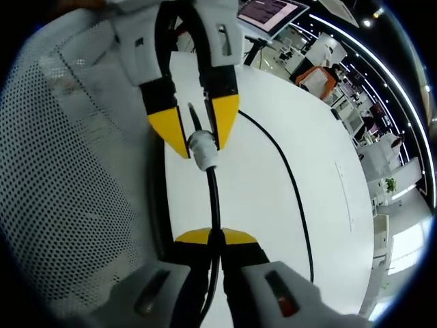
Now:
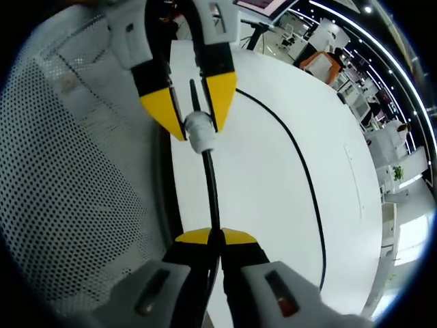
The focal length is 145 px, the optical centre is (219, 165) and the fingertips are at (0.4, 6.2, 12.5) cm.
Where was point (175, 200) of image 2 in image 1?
[166, 208]
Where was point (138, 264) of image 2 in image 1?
[128, 271]
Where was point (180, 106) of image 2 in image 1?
[185, 124]
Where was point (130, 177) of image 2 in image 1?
[123, 184]
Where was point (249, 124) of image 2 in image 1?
[242, 141]
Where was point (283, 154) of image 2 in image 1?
[272, 169]
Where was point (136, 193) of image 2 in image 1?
[127, 200]
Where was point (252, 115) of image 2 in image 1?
[245, 132]
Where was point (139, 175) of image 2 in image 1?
[132, 183]
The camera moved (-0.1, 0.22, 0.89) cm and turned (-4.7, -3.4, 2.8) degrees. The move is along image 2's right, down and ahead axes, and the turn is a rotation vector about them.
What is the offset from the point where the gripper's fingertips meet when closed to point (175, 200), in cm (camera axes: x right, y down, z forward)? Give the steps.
In image 1: (166, 208)
Lens distortion: small
Without the rotation = (166, 208) rotated by (4.7, 3.4, -2.8) degrees = (178, 197)
Shift in x = 178 - 175 = 3 px, too small to triangulate
Depth ≈ 17.9 cm
Right of the camera ≈ -5.7 cm
Down from the camera ≈ 4.6 cm
Offset = (right, down, depth) - fingertips = (-5.7, 4.6, 17.9) - (0.4, 6.2, 12.5) = (-6.1, -1.6, 5.4) cm
If I closed now, would that point be between the fingertips? no
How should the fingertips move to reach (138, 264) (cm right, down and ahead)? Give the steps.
In image 1: (128, 271)
Lens distortion: too large to triangulate
Depth ≈ 13.3 cm
Right of the camera ≈ -10.4 cm
Down from the camera ≈ 12.9 cm
Offset = (right, down, depth) - fingertips = (-10.4, 12.9, 13.3) - (0.4, 6.2, 12.5) = (-10.8, 6.7, 0.8) cm
If I closed now, would that point be between the fingertips? no
